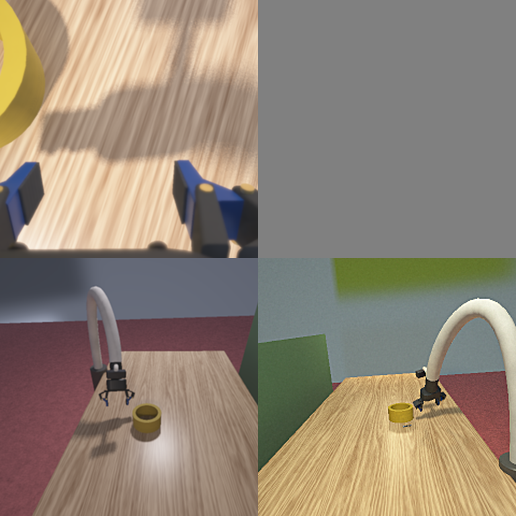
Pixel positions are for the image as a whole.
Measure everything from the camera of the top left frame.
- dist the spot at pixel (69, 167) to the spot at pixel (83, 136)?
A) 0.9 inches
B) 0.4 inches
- A
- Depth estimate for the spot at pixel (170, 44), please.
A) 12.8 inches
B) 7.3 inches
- B
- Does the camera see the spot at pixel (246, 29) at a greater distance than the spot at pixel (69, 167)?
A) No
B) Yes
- B
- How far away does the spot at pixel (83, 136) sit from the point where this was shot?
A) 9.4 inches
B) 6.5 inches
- B
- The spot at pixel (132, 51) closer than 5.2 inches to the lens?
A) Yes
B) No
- B
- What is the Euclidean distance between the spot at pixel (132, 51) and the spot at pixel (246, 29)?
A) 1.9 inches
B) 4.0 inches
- B
